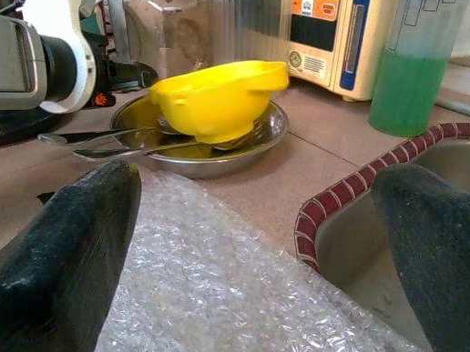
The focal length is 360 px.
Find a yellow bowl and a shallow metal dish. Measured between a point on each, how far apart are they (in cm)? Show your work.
Yellow bowl: pixel (212, 105), depth ≈ 28.7 cm
Shallow metal dish: pixel (194, 163), depth ≈ 27.7 cm
Offset across the image ≈ 4.8 cm
Depth offset = 28.7 − 27.7 = 1.0 cm
Distance = √(offset across the image² + depth offset²) = √(4.8² + 1.0²) = 4.9 cm
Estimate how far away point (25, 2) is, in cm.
27.1
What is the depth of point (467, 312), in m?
0.063
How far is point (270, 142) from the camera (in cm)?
30.3
